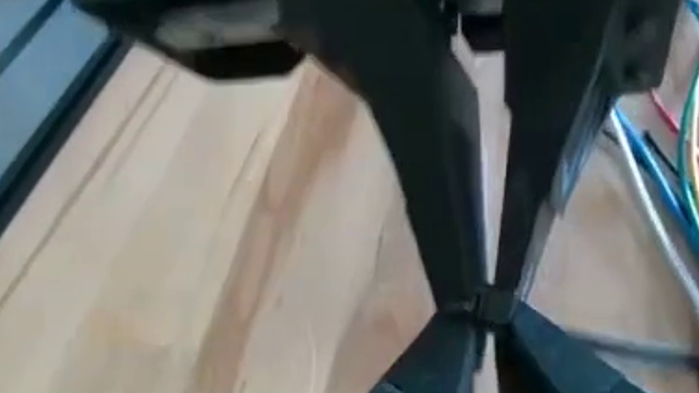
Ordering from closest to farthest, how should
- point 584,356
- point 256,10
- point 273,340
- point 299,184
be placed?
point 584,356 → point 256,10 → point 273,340 → point 299,184

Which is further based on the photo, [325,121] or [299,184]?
[325,121]

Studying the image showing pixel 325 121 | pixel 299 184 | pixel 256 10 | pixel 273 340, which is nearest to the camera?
pixel 256 10

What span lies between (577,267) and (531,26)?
0.331 ft

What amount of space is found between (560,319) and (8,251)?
0.659 feet

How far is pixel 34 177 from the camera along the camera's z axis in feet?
0.88

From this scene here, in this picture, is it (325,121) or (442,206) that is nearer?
(442,206)

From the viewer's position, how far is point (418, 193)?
0.12 m

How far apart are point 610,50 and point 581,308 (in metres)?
0.09

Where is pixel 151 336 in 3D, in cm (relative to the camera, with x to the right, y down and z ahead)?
(-6.3, 4.5, 20.1)

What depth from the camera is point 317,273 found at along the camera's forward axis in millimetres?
204

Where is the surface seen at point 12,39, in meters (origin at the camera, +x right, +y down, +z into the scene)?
(-1.018, -0.475, 2.014)

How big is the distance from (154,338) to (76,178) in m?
0.09

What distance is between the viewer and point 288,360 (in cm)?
18.5

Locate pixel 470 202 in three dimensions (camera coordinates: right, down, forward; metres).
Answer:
(0.024, 0.001, 0.117)

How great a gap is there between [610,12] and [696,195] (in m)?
0.12

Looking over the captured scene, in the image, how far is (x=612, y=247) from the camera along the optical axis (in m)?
0.19

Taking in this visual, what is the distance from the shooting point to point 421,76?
0.12 m

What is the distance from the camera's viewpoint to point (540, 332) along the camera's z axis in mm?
85

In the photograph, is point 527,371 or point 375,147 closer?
point 527,371

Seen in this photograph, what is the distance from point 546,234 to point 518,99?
1.08 inches

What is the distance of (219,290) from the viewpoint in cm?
20.8

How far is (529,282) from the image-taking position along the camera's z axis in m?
0.12
